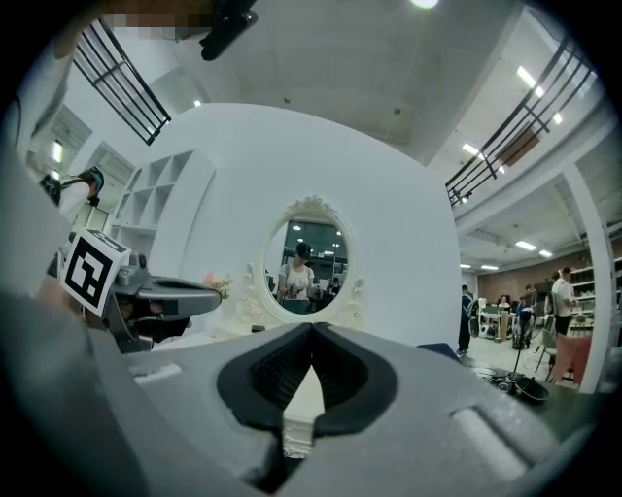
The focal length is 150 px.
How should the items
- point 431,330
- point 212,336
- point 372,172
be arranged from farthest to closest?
point 372,172
point 431,330
point 212,336

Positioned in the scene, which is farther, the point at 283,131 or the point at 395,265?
the point at 283,131

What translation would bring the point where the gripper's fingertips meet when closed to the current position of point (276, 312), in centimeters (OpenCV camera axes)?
(-17.3, 26.4, 57.5)

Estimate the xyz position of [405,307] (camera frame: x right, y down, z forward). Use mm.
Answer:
(514, 328, 701)

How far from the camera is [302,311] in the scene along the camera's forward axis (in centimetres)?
72.5

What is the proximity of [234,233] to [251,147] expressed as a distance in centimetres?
78.9

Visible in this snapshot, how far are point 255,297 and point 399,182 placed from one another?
1.189m

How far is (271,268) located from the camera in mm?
789

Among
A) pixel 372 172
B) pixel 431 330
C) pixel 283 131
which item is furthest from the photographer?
pixel 283 131

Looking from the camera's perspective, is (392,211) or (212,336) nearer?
(212,336)

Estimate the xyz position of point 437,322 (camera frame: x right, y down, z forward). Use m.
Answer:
(0.755, 0.452, 0.669)

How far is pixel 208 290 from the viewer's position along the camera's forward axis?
170 mm

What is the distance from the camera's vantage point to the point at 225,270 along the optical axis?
0.772 metres

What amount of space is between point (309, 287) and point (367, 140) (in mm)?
1270

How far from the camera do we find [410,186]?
0.905 metres

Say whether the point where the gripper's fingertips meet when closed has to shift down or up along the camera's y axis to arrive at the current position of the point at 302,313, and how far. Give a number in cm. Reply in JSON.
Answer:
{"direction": "down", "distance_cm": 28.4}

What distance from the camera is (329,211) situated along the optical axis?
2.663 feet

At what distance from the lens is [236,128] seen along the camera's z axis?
1.133m

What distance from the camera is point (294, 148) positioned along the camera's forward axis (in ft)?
3.306

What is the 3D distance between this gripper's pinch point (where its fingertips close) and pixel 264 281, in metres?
0.702

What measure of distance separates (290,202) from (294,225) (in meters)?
0.150

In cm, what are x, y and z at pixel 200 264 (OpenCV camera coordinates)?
(-70.8, 10.3, 79.2)

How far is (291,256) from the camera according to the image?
0.808 metres

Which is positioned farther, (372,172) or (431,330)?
(372,172)

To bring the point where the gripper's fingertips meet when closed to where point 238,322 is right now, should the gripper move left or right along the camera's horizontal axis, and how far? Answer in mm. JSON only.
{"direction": "left", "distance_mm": 378}

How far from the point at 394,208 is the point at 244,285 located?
100.4 centimetres

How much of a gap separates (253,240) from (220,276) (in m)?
0.275
